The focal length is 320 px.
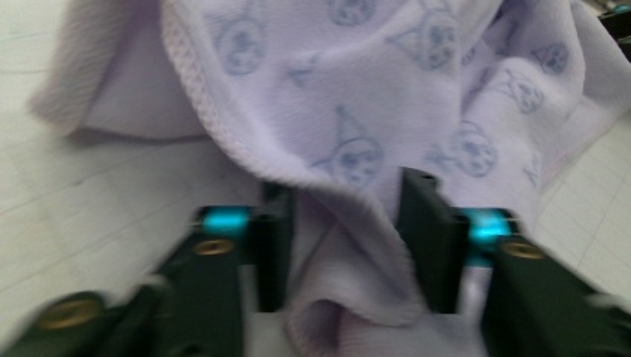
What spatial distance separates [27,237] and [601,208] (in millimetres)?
242

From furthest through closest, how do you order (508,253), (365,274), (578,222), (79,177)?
(578,222) > (79,177) > (365,274) > (508,253)

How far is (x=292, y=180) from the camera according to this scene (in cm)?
8.4

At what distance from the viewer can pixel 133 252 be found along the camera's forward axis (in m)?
0.10

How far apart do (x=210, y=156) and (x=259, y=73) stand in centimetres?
4.3

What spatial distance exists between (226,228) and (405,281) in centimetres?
4.8

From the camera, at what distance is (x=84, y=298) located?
0.177ft

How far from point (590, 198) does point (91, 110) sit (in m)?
0.22

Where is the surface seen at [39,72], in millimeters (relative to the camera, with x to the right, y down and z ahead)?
(-111, -43, 129)

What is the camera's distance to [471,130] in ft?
0.40

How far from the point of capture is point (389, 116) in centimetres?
10.3

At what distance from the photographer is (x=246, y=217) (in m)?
0.07

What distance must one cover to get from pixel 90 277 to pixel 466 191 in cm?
11.9

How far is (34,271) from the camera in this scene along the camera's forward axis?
0.09 m

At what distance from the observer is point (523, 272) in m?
0.06

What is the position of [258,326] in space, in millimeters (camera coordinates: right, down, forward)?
(-16, 43, 92)

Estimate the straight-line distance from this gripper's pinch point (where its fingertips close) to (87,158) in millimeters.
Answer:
92

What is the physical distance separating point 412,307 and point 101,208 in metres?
0.10

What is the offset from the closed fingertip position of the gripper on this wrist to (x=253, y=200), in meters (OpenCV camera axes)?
(-0.033, 0.002, 0.008)

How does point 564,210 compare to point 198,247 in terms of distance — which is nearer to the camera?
point 198,247

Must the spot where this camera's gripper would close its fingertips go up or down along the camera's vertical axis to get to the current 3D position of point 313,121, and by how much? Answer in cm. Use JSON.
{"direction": "up", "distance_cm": 2.4}

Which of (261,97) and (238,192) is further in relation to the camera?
(238,192)

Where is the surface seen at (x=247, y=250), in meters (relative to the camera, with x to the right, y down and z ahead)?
(-0.015, 0.017, 0.074)

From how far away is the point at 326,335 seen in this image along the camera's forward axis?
0.274 feet

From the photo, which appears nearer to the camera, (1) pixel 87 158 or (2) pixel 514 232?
(2) pixel 514 232

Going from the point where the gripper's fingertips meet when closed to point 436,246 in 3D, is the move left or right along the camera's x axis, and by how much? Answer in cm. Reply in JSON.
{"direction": "right", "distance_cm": 1.8}

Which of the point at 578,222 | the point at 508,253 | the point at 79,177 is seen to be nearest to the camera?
the point at 508,253
